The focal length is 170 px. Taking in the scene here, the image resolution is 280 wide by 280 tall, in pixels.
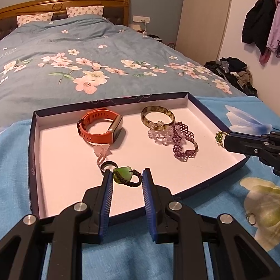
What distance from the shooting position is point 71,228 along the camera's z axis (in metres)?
0.06

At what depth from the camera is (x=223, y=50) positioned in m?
1.64

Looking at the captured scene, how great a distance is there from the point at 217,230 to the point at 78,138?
0.22 m

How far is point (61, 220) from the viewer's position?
6.7 centimetres

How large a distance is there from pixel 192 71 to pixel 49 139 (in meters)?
0.80

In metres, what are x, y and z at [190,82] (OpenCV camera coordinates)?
(0.220, -0.245, 0.683)

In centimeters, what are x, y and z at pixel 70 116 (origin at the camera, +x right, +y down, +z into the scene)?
(-11.2, -3.7, 25.6)

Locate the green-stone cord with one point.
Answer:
[126, 175]

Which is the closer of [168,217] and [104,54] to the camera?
[168,217]

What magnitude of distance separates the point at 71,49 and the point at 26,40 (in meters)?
0.69

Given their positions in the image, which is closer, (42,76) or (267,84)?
(42,76)

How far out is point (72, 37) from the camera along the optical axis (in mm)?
1086

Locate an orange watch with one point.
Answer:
(101,128)

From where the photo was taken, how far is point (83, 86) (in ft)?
1.51

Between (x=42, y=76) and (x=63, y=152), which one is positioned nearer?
(x=63, y=152)

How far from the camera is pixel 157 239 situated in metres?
0.07

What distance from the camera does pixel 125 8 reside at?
1.69 meters

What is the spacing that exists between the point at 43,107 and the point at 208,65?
1.73 m

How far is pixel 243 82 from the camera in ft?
4.52
